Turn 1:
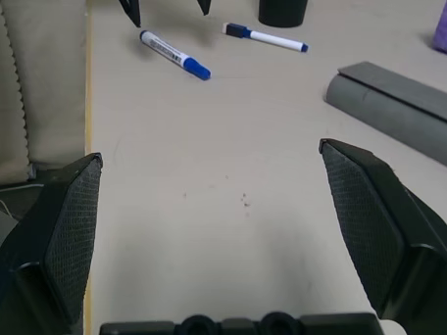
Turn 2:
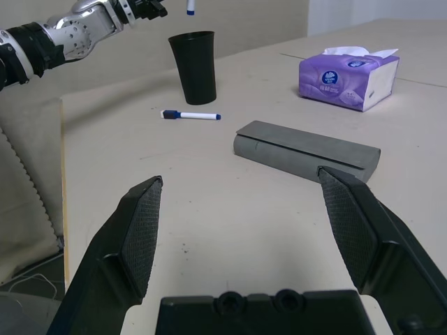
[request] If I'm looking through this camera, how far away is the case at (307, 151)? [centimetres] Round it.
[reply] 29 centimetres.
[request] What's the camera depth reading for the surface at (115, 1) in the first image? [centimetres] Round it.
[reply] 58 centimetres.
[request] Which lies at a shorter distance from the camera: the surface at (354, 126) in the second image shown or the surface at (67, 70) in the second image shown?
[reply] The surface at (354, 126) in the second image shown.
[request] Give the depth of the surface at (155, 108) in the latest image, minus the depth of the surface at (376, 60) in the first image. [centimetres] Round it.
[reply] 10 centimetres.
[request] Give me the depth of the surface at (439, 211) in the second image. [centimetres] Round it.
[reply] 24 centimetres.
